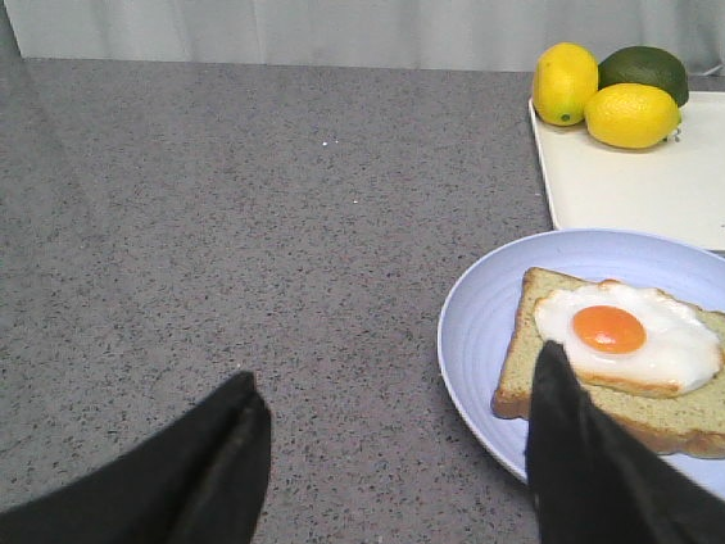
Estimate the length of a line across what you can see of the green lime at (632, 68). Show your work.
True span: about 7.7 cm
Endpoints: (601, 61), (686, 81)
Apparent span = sqrt((686 - 601)^2 + (81 - 61)^2) = 87 px
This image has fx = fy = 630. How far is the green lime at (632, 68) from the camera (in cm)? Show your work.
Distance = focal length * true span / apparent span = 630 * 7.7 / 87 = 55.8 cm
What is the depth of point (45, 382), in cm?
37.5
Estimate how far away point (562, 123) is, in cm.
59.6
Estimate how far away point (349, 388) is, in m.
0.371
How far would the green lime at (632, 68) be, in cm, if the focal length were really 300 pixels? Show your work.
Distance = focal length * true span / apparent span = 300 * 7.7 / 87 = 26.6 cm
